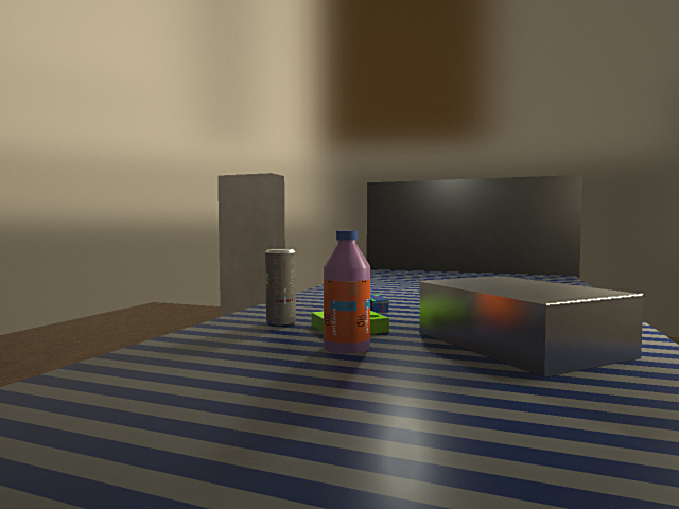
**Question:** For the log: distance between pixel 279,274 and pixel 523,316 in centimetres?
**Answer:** 40.6 centimeters.

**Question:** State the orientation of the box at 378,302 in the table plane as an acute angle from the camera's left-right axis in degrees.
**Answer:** 79 degrees.

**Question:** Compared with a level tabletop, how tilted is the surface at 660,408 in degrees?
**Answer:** 0 degrees.

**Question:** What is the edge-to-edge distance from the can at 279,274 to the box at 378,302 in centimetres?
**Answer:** 17.7 centimeters.

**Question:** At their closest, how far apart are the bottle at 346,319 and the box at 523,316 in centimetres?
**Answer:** 11.4 centimeters.

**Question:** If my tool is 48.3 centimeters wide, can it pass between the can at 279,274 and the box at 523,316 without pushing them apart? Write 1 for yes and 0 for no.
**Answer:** 0

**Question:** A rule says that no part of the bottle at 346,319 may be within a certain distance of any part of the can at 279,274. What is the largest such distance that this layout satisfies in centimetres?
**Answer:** 13.9 centimeters.

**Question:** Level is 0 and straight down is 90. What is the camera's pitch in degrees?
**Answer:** 3 degrees.

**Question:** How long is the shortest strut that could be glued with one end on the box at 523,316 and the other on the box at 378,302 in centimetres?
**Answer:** 17.8 centimeters.

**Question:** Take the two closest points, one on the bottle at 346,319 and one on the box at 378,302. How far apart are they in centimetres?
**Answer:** 23.9 centimeters.

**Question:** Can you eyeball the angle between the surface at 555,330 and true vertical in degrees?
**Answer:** 0 degrees.

